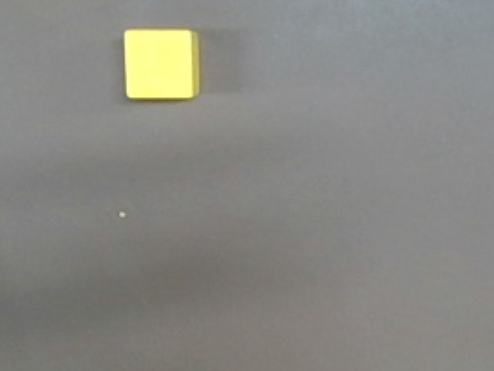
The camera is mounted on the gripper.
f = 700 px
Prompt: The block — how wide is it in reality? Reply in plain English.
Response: The true width of the block is 2.2in.

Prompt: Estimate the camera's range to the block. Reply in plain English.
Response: The range from the camera to the block is 20.0in.

